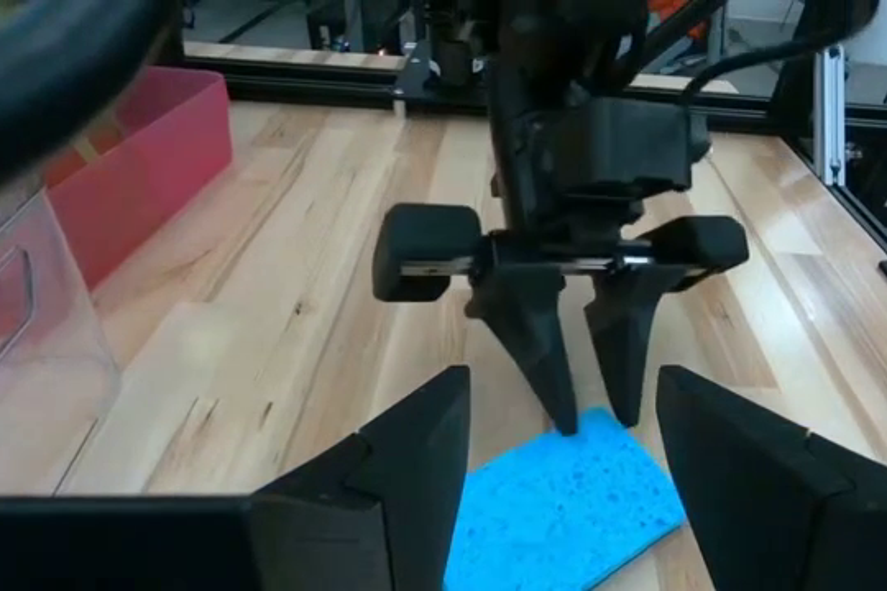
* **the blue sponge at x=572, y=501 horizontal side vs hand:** right
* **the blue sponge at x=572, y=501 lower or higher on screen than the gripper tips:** lower
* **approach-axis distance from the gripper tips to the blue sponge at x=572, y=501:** 9 centimetres
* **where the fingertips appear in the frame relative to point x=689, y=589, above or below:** above
